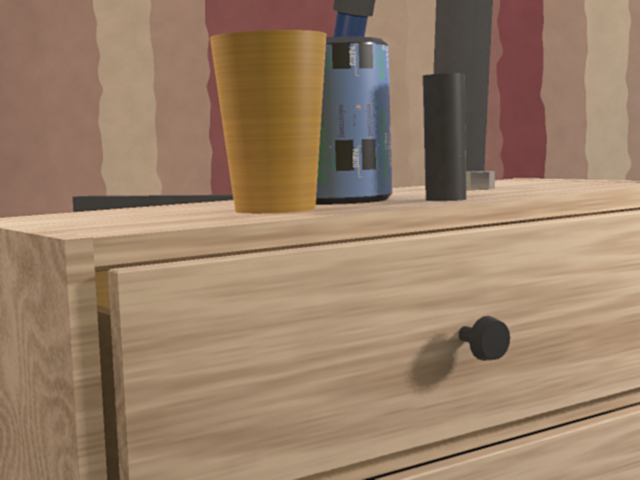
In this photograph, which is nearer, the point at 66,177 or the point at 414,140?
the point at 66,177

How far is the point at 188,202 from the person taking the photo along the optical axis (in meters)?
1.52

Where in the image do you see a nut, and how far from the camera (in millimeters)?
(480, 180), 771 millimeters

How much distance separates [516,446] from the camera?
663 millimetres

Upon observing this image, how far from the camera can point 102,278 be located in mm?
685

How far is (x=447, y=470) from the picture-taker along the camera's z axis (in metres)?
0.63

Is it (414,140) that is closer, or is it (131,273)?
(131,273)

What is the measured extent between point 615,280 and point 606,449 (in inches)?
4.76

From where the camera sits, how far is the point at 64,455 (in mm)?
516

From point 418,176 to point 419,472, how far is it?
9.475ft

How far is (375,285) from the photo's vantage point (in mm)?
585

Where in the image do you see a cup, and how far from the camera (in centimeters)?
[271,116], 60.0 centimeters

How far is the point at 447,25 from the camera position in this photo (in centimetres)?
110.0

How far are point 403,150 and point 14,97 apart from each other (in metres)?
1.28

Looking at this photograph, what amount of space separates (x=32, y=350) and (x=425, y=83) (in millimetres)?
303

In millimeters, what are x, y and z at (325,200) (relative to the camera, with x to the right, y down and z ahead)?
(4, -26, 666)

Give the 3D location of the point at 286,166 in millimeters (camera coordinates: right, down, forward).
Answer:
(-20, -45, 608)

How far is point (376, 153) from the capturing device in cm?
67.1

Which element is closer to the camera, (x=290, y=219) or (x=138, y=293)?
(x=138, y=293)
